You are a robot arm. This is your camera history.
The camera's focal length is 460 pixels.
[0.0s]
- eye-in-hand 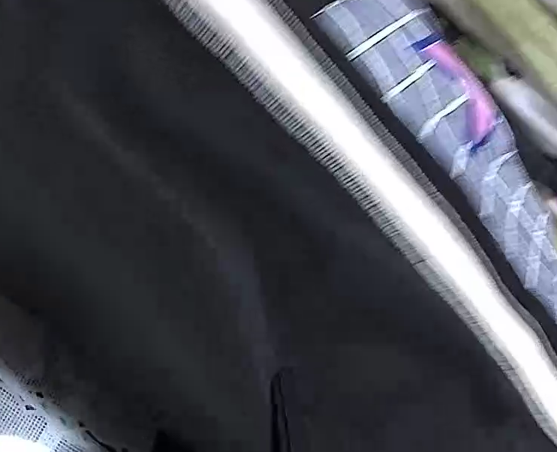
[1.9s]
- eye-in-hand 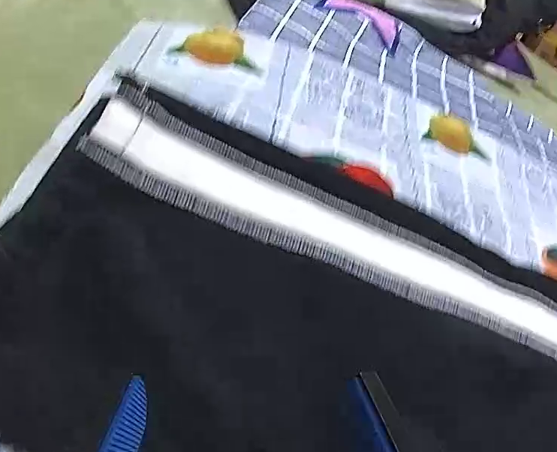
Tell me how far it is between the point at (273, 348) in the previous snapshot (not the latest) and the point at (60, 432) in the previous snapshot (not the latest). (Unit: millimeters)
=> 75
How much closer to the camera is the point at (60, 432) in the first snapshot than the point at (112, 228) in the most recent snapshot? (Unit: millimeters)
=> 125
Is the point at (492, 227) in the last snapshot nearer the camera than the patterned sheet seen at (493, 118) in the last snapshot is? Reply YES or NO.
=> YES
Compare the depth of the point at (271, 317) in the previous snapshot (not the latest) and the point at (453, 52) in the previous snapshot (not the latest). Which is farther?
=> point at (453, 52) in the previous snapshot (not the latest)
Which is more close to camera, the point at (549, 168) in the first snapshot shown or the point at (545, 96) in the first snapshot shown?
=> point at (545, 96) in the first snapshot shown
